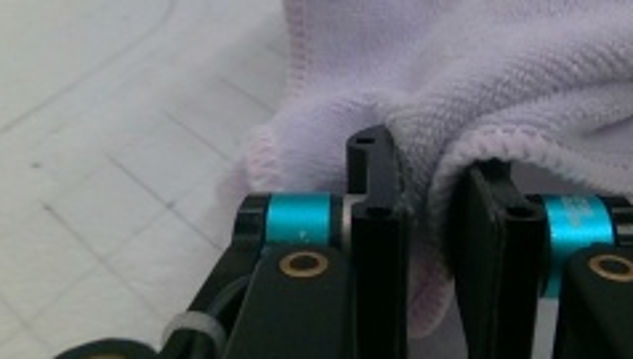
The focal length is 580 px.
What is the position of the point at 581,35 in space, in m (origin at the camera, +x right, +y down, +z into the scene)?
(0.042, -0.023, 0.086)

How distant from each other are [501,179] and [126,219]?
99 millimetres

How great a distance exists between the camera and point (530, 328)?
77mm

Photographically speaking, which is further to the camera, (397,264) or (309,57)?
(309,57)

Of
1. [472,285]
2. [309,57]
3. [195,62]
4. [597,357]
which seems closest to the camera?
[597,357]

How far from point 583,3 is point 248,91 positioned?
0.104m

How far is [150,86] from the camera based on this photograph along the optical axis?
176mm

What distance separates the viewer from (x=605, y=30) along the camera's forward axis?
0.281ft

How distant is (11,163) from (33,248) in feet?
0.097

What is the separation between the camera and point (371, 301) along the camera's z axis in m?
0.078

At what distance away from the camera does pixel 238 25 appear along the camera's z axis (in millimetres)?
191

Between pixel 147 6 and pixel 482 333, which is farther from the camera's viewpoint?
pixel 147 6

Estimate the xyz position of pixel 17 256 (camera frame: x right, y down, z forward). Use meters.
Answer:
(-0.070, 0.018, 0.143)

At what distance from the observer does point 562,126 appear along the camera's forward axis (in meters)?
0.088

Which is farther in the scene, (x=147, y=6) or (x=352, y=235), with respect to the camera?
(x=147, y=6)

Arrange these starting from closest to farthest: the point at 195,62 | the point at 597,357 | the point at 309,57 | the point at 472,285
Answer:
the point at 597,357, the point at 472,285, the point at 309,57, the point at 195,62

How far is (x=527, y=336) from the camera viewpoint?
77mm

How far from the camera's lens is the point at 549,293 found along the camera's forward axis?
7.6cm

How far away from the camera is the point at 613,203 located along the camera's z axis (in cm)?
7.7

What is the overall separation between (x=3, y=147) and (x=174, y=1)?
0.241 feet

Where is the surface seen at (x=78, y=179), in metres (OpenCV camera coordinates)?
(-0.061, 0.000, 0.156)

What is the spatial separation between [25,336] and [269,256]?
85mm

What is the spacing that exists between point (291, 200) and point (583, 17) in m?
0.056
